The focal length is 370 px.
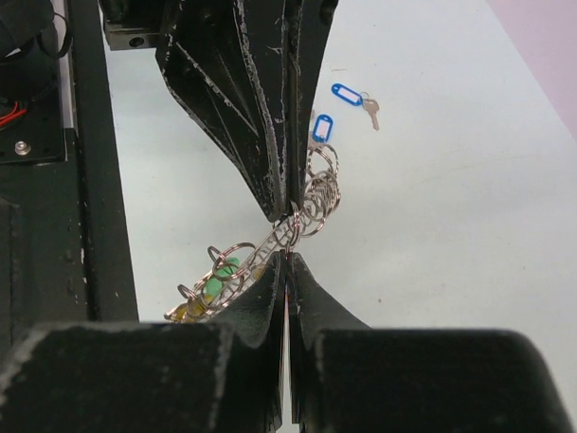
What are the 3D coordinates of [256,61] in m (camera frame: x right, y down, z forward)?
(-0.011, -0.051, 0.122)

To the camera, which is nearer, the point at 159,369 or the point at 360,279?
the point at 159,369

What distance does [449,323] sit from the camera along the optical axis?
0.420 meters

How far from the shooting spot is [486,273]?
1.508 ft

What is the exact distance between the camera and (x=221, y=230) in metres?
0.404

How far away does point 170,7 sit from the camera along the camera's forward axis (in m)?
0.135

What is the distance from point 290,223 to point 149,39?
9.7 cm

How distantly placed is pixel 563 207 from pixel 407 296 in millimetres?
309

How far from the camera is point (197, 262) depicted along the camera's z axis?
0.384m

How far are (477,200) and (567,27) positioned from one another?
435 millimetres

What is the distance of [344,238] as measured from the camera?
0.434m

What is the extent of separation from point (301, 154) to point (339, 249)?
28.8 centimetres

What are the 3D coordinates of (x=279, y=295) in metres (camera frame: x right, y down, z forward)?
(-0.002, 0.021, 0.100)

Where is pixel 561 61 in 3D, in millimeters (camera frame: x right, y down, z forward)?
(475, -270, 638)

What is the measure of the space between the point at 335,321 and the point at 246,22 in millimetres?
93

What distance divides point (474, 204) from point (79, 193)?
486mm

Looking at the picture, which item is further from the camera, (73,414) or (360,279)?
(360,279)

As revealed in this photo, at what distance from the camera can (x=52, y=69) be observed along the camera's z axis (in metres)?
0.410

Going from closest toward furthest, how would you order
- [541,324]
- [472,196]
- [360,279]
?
1. [360,279]
2. [541,324]
3. [472,196]

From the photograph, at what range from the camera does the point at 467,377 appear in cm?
3.1

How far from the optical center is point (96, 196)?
15.60 inches

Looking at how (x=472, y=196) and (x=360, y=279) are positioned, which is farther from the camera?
(x=472, y=196)

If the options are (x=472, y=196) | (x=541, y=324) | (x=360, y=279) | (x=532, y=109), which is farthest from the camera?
(x=532, y=109)
